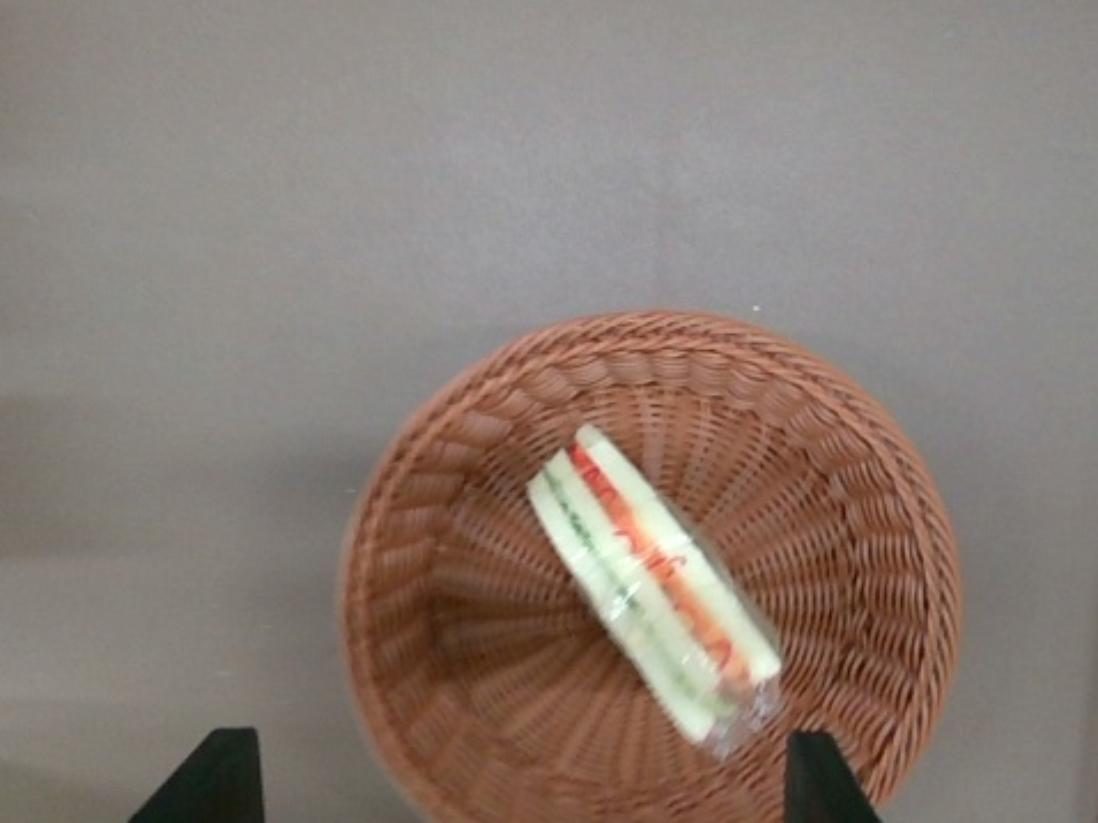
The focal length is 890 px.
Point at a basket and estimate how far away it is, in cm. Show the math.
Pixel: (453, 562)
Edges: (398, 785), (895, 425)
Apparent size = √((895 - 398)² + (785 - 425)²) = 614 px
Physical size ≈ 29.1 cm
Distance = focal length × physical size / apparent size = 890 × 29.1 / 614 = 42.2 cm
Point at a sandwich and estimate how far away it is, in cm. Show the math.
Pixel: (653, 585)
Edges: (558, 452), (757, 727)
Apparent size = √((757 - 558)² + (727 - 452)²) = 339 px
Physical size ≈ 15.5 cm
Distance = focal length × physical size / apparent size = 890 × 15.5 / 339 = 40.7 cm
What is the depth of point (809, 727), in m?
0.468
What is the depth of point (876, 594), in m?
0.448
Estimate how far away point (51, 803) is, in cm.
49.3
